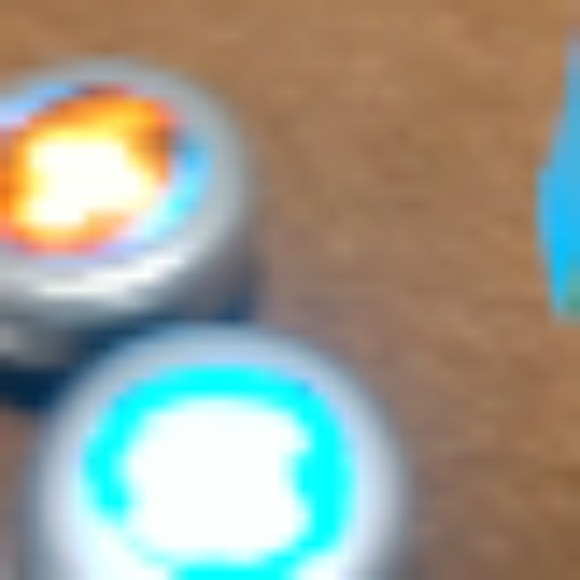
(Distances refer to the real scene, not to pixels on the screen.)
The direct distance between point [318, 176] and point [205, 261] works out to 6.3 centimeters.
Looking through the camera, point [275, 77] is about 35.9 centimeters away.
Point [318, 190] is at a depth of 33.9 centimeters.
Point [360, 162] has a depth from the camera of 34.3 centimeters.
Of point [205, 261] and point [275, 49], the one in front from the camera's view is point [205, 261].
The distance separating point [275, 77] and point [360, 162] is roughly 3.4 centimeters.
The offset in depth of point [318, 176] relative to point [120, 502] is 9.3 centimeters.
